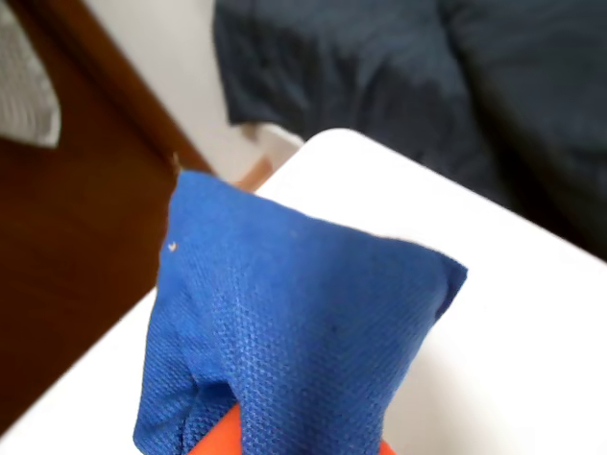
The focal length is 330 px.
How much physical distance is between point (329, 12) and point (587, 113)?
0.348 metres

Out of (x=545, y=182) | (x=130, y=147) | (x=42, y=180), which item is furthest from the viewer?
(x=130, y=147)

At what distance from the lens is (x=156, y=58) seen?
62.1 centimetres

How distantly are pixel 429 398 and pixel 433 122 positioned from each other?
33.0 cm

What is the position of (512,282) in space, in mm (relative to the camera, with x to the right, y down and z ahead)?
(129, 34, 207)

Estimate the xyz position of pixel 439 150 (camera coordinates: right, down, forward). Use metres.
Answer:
(0.171, -0.098, 0.425)

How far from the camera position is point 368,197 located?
0.253m

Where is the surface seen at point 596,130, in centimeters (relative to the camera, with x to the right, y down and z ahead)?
(23.0, -7.7, 26.0)

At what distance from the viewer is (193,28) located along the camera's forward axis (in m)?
0.624

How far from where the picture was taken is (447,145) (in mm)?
414

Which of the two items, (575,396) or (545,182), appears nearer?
(575,396)

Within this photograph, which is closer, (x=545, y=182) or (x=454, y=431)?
(x=454, y=431)

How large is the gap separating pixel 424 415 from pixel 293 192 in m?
0.175

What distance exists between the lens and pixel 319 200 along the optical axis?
26.1 centimetres

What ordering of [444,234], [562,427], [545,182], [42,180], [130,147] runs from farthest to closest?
[130,147] → [42,180] → [545,182] → [444,234] → [562,427]

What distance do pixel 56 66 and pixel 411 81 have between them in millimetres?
527

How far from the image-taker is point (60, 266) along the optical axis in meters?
0.501

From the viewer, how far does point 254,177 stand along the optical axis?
92.4 cm

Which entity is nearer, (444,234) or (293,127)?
(444,234)

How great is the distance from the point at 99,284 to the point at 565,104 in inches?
26.19

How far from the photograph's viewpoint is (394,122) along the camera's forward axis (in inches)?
17.90

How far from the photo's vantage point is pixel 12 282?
0.431 metres

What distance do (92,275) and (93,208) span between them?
113mm
